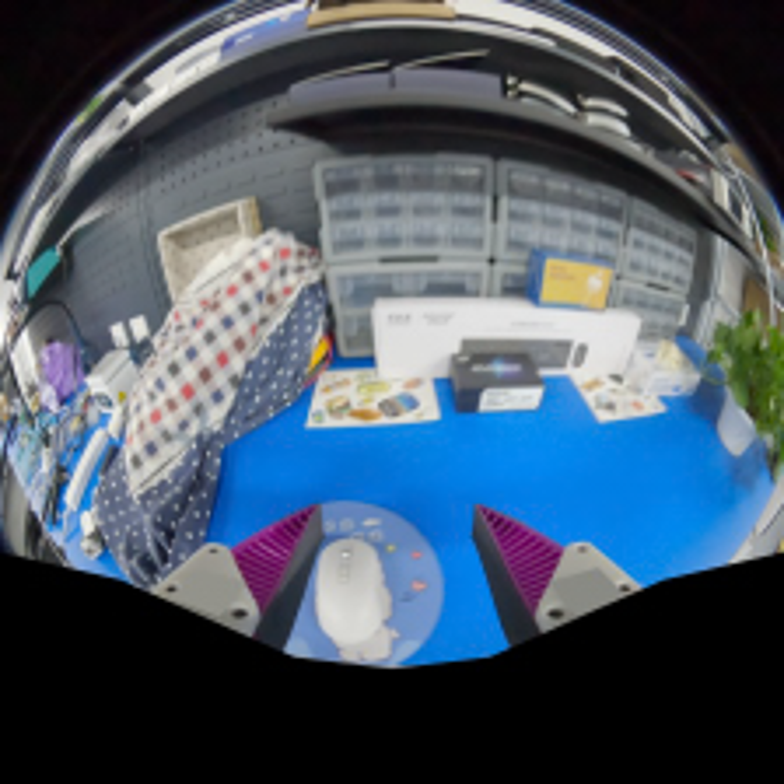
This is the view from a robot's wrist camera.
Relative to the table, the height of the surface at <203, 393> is 0.102 m.
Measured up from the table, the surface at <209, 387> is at 0.105 m.
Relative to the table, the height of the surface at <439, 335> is 0.088 m.
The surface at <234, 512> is 0.000 m above the table.
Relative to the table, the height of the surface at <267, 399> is 0.042 m.
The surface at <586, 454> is 0.000 m above the table.
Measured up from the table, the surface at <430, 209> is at 0.285 m.
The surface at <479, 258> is 0.202 m above the table.
